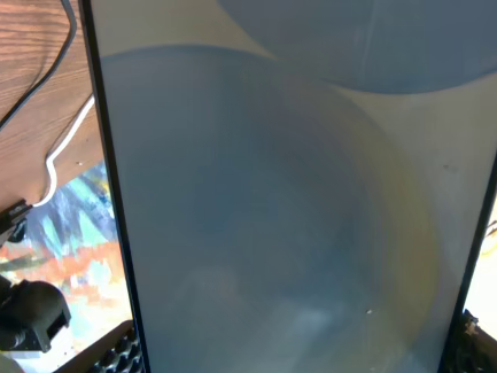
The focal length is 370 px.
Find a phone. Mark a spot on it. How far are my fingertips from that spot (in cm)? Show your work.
Where the fingertips would meet: pixel (275, 339), depth ≈ 9.5 cm
Phone: pixel (307, 116), depth ≈ 6.6 cm
Ahead = object depth - fingertip depth = 6.6 - 9.5 = -2.9 cm
Right of the fingertips ≈ 0.6 cm
Down from the fingertips ≈ -5.0 cm
Straight-line distance = sqrt(ahead^2 + right^2 + down^2) = sqrt((-2.9)^2 + 0.6^2 + (-5.0)^2) = 5.8 cm
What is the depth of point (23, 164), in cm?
48.4
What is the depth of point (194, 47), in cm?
6.1
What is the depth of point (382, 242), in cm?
7.6
